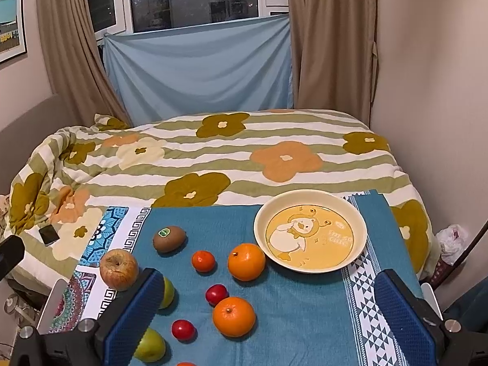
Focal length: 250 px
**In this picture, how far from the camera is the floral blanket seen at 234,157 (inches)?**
~40.3 in

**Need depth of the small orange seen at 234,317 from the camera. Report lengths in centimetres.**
~29.9 cm

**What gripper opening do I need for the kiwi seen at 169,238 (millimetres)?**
~45 mm

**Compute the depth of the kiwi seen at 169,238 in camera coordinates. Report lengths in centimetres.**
~41.8 cm

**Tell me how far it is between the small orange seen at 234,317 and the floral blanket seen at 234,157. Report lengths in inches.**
~31.6 in

